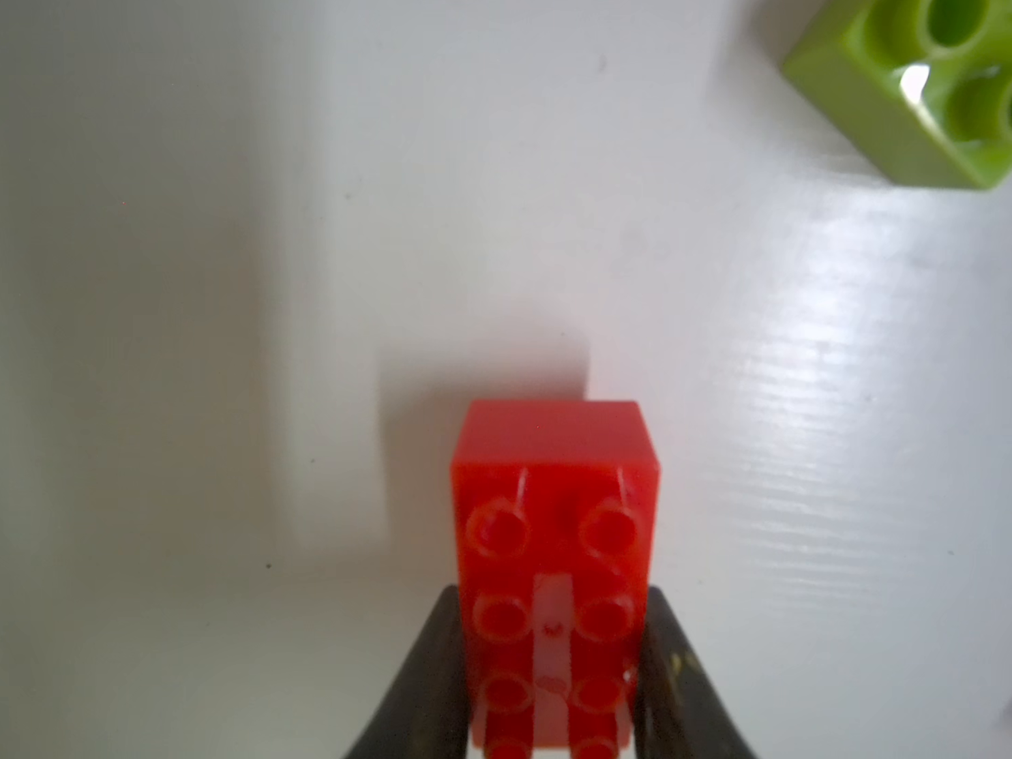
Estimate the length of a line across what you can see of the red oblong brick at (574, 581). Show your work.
Actual size: about 3.0 cm
Edges: (458, 581), (648, 581)
Size in the image = 648 - 458 = 190 px
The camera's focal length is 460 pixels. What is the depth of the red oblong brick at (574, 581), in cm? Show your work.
Depth = focal length * actual size / size in the image = 460 * 3.0 / 190 = 7.3 cm
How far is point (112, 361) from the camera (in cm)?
10.1
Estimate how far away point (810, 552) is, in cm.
11.2
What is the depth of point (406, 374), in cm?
10.0
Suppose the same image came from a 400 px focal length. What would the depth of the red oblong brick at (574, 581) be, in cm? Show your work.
Depth = focal length * actual size / size in the image = 400 * 3.0 / 190 = 6.3 cm
